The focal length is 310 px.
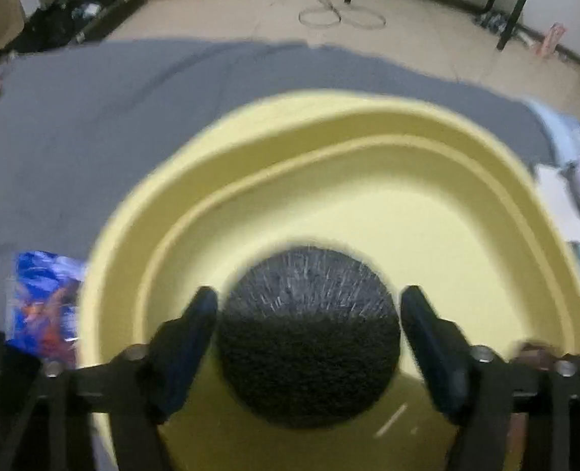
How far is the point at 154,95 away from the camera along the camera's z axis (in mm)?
178

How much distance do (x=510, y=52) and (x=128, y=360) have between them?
201.3cm

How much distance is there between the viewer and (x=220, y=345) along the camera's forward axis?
0.10 metres

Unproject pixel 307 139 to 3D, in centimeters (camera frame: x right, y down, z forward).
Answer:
(0.8, -4.3, 13.4)

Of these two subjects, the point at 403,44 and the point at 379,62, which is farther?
the point at 403,44

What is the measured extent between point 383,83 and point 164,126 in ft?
0.51

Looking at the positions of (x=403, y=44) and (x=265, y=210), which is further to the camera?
(x=403, y=44)

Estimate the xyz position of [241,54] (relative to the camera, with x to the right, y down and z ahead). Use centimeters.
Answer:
(-3.7, -13.3, 19.6)

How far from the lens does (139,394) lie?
61 mm

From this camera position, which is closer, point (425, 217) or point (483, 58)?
point (425, 217)

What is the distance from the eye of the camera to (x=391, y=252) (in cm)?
14.9

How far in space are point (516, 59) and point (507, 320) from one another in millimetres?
1822

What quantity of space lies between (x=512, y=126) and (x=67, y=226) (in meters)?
0.33

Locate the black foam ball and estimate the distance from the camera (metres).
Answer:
[307,333], 0.101 metres

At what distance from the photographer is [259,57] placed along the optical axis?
0.642 ft

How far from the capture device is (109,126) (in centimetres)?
16.7

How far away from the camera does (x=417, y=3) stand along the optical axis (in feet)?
4.20

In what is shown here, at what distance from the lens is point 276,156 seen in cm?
13.3
